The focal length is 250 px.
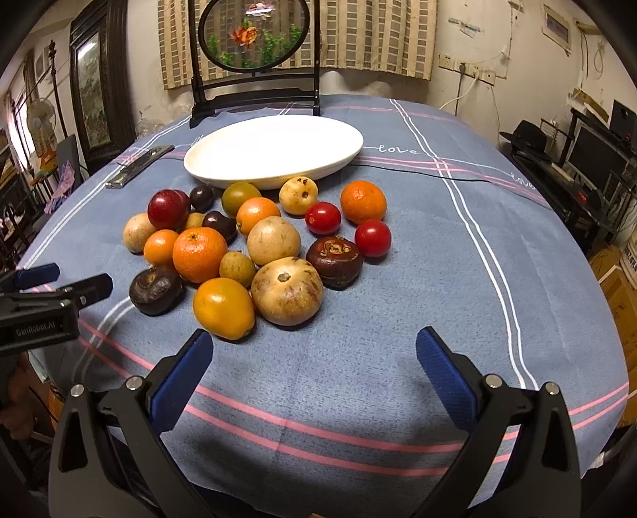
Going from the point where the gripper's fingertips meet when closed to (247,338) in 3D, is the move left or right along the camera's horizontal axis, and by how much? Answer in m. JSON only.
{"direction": "left", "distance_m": 0.044}

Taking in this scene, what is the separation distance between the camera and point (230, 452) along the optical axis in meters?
0.09

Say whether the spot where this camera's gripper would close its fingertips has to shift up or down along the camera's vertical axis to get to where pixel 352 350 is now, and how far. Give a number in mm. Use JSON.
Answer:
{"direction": "down", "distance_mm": 19}

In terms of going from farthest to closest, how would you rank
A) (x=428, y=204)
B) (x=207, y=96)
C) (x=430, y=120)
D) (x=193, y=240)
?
(x=207, y=96), (x=430, y=120), (x=428, y=204), (x=193, y=240)

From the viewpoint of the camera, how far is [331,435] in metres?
0.10

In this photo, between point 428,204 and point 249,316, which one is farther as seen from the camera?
point 428,204

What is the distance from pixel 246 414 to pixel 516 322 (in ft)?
0.66

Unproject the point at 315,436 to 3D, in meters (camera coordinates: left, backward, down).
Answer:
(0.000, -0.101, 0.090)

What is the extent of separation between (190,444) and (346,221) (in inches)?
8.58

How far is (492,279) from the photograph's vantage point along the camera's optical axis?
0.571 feet

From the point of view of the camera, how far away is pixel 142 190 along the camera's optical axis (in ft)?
0.98

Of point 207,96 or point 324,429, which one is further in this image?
point 207,96

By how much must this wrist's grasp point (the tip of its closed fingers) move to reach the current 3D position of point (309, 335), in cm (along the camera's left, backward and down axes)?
(0.5, -2.0, 1.1)

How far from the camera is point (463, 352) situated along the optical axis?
13.2 centimetres

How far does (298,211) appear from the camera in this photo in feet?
0.75

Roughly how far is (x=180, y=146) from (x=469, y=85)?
1341mm

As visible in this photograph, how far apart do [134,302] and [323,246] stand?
0.502ft

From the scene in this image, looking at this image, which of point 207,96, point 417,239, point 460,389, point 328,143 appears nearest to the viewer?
point 460,389

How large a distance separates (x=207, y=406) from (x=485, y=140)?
28.19 inches

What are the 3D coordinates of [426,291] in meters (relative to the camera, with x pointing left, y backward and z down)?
(-0.084, -0.172, 0.024)

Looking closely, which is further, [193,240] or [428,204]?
[428,204]

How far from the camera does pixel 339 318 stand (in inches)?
6.22

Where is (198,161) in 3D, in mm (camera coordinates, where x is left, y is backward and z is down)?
(170, -307, -143)

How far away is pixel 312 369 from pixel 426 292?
10.2 cm

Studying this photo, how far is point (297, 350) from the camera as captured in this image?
14.1 centimetres

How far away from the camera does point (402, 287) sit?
0.575 ft

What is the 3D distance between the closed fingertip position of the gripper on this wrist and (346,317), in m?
0.04
